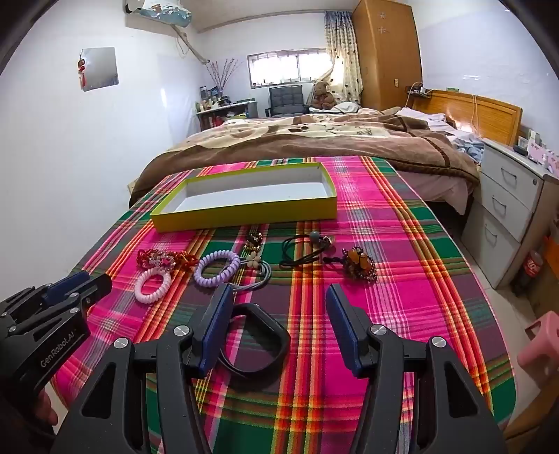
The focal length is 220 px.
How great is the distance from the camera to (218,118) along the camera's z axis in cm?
255.6

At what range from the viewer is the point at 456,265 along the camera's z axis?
0.18 m

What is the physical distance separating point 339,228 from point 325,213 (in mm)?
29

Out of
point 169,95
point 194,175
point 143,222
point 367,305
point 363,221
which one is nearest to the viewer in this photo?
point 367,305

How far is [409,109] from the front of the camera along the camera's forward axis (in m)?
1.51

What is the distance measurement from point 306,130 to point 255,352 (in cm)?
115.4

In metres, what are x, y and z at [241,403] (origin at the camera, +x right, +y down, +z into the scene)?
(-0.025, 0.117, 0.113)

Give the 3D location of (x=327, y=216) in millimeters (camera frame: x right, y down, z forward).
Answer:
(67, -24, 282)

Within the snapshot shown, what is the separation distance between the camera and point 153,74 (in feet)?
4.76

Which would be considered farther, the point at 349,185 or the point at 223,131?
the point at 223,131

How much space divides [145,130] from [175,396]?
85.62 inches

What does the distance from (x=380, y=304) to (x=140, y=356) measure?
181 millimetres

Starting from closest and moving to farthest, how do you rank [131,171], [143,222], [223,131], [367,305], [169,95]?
[367,305] → [143,222] → [223,131] → [131,171] → [169,95]

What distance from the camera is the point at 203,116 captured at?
2.49 meters

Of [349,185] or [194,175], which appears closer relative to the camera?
[349,185]

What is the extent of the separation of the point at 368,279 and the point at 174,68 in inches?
112.17

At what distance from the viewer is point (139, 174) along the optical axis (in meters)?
1.55

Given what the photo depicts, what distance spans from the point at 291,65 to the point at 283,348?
3311mm

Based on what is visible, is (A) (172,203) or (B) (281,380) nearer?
(B) (281,380)

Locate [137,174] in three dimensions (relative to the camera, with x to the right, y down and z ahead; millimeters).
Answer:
(-1218, -523, 1527)

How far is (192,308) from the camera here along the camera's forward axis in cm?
19.0

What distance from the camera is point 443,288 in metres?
0.16

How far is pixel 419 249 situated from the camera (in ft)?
0.70
